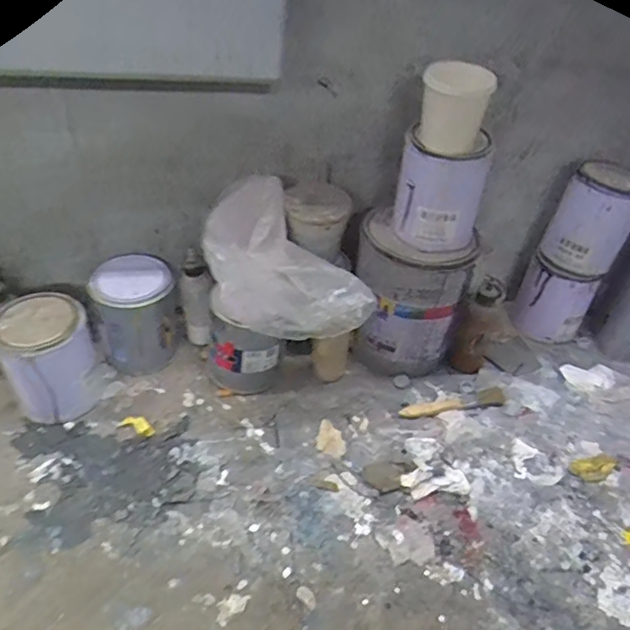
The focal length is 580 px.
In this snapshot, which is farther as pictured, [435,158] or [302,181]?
[302,181]

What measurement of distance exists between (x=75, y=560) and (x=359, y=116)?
62.1 centimetres

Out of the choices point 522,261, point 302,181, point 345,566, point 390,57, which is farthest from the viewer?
point 522,261

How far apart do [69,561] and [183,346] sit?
1.081 feet

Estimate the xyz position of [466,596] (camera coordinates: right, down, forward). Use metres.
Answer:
(0.159, 0.295, 0.606)

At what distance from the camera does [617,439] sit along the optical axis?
0.785 meters

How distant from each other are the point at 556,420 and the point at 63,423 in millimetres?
660

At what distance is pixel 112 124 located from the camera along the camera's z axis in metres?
0.715

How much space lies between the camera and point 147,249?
32.52 inches

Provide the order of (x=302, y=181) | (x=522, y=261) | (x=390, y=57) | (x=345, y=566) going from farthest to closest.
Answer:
(x=522, y=261) > (x=302, y=181) > (x=390, y=57) > (x=345, y=566)

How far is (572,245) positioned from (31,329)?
0.723 m

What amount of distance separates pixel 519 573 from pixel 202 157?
2.065 ft

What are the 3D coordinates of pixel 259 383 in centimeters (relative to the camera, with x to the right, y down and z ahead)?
(-7.7, 9.5, 80.2)

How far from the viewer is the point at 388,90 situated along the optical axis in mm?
723

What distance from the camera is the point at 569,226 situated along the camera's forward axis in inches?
34.59

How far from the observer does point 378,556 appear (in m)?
0.638

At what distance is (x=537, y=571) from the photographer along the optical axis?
0.629 metres

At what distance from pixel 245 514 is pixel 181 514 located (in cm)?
7.3

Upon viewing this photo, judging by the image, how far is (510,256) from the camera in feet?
3.158

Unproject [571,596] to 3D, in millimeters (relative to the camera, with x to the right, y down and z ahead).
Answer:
(274, 300, 615)

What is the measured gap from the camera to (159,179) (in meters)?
0.776

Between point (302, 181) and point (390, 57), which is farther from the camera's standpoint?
point (302, 181)

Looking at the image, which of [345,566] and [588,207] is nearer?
[345,566]
